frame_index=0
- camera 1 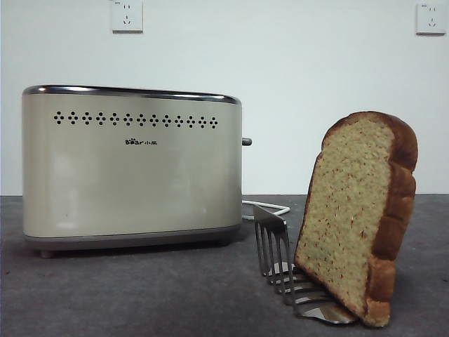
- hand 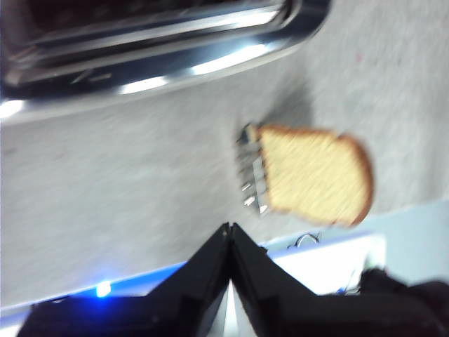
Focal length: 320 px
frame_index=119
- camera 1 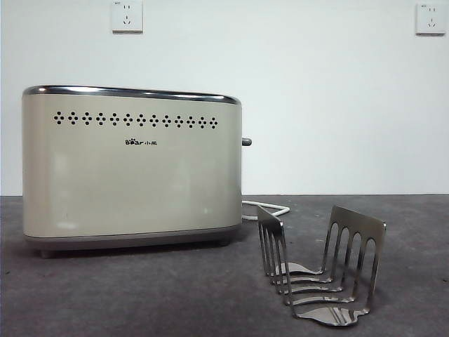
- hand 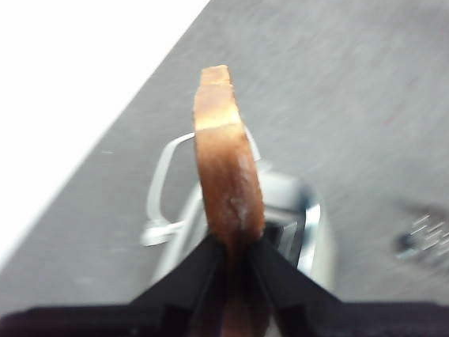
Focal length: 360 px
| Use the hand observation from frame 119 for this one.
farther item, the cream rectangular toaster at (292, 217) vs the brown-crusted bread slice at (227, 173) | The cream rectangular toaster. |
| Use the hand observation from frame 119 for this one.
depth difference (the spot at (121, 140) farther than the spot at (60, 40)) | 11.6 cm. |
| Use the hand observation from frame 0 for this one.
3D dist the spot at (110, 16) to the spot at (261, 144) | 27.8 cm. |
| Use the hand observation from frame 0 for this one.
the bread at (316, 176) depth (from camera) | 35.9 cm. |
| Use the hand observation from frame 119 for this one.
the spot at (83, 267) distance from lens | 65.4 cm. |
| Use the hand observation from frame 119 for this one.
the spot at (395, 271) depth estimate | 48.2 cm. |
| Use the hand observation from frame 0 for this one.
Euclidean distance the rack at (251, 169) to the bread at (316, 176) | 9.1 cm. |
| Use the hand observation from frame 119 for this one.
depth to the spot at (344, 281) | 49.9 cm. |
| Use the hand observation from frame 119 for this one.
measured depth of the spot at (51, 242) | 70.4 cm. |
